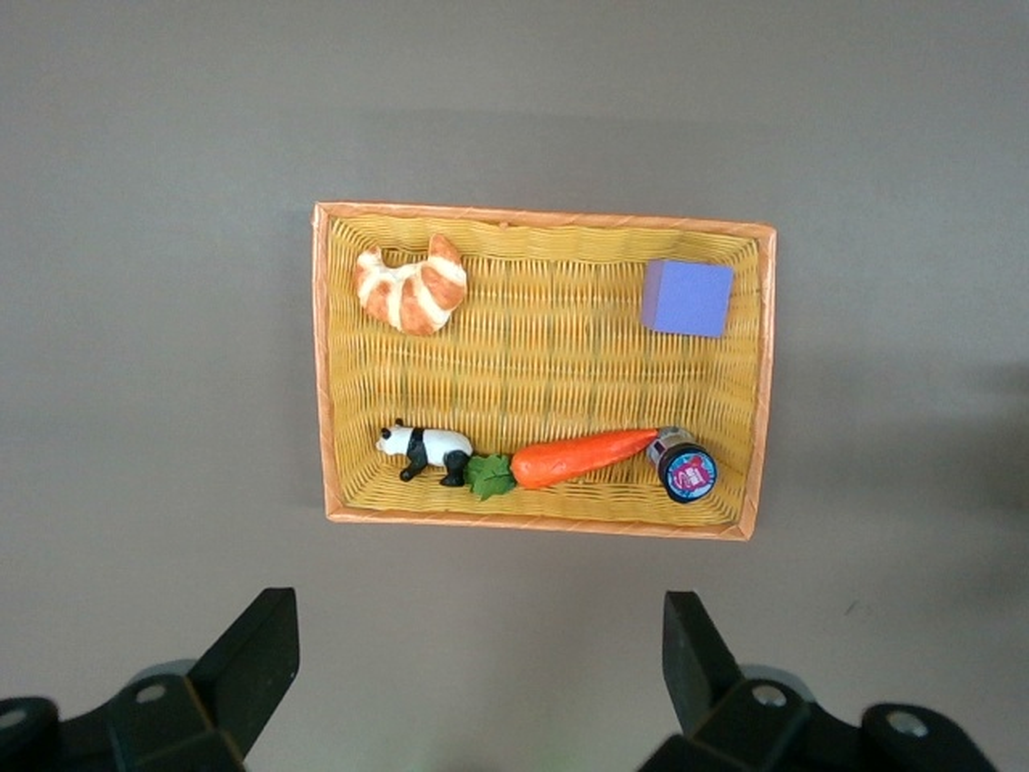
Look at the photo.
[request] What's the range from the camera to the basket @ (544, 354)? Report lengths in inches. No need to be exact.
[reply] Looks like 24 inches.
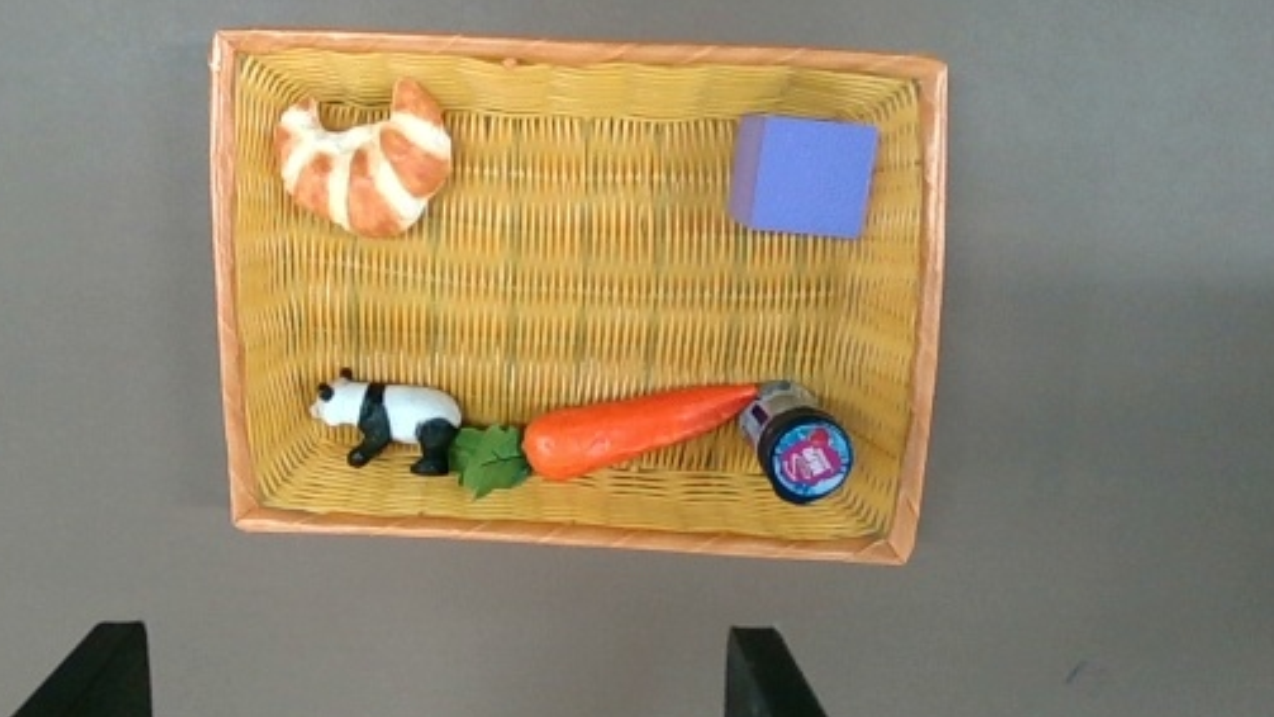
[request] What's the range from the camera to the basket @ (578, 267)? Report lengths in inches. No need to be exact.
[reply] Looks like 24 inches.
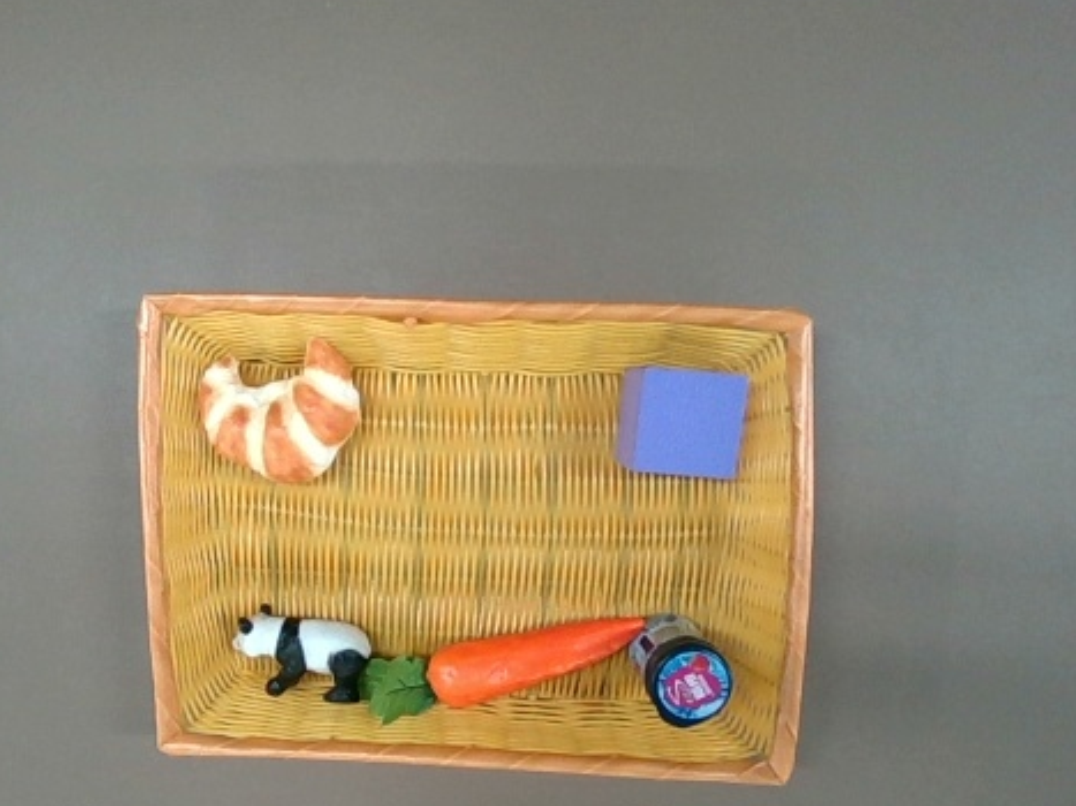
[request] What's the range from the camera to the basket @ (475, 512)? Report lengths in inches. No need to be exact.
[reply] Looks like 23 inches.
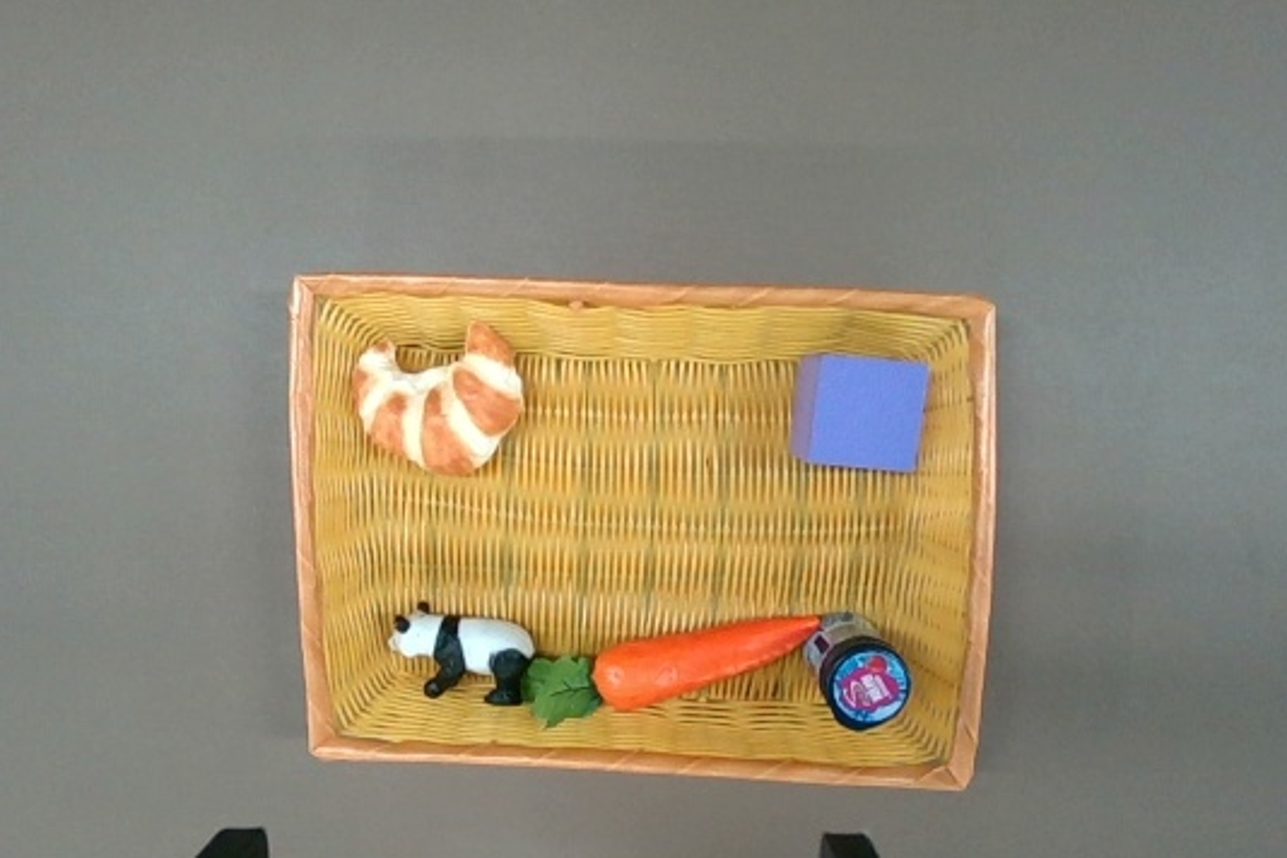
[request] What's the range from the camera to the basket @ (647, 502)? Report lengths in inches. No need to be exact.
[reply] Looks like 23 inches.
